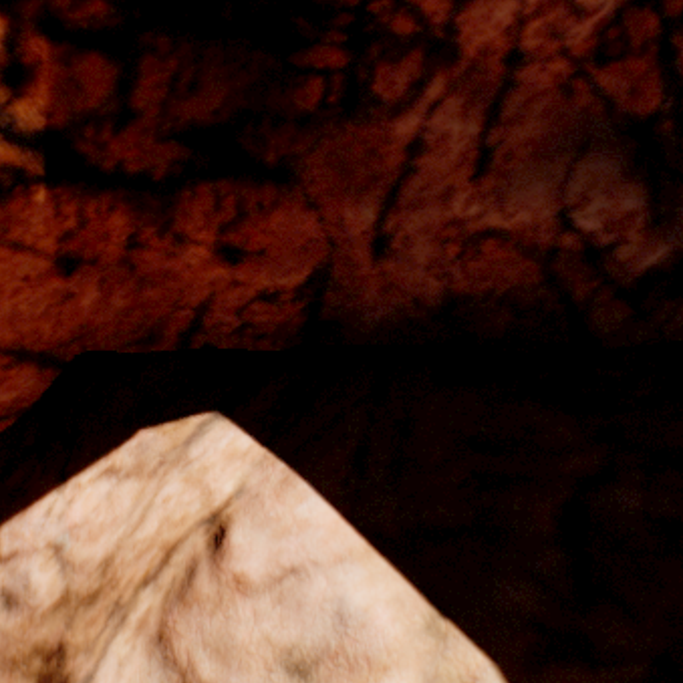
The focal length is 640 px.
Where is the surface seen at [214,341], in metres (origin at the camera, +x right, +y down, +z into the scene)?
(-1.04, -0.03, 5.21)

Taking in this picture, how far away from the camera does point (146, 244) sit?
465 centimetres

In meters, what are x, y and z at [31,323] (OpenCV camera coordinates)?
(-2.28, -0.15, 4.60)

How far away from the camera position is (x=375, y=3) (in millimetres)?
4222

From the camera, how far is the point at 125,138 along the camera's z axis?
4.32m

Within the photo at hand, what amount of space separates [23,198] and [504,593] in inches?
141

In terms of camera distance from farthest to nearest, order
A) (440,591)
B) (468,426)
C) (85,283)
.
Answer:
(85,283) > (468,426) > (440,591)

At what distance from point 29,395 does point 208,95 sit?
273 centimetres

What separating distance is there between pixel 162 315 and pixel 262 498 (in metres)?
1.78

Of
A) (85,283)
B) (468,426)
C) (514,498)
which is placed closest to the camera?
(514,498)

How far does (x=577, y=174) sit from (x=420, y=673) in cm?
314

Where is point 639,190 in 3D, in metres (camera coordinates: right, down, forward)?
(2.01, -1.06, 4.42)

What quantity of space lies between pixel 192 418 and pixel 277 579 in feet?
5.06

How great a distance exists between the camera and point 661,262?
4590mm

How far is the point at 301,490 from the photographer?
4025 mm

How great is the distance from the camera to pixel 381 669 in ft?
10.7

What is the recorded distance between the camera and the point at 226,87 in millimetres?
4728

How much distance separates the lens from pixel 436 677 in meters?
3.20

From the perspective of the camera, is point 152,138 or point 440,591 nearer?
point 440,591

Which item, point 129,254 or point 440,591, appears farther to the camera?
point 129,254

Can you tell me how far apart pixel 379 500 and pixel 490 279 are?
1768 mm

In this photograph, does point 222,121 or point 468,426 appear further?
point 222,121

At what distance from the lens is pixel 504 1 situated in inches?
157
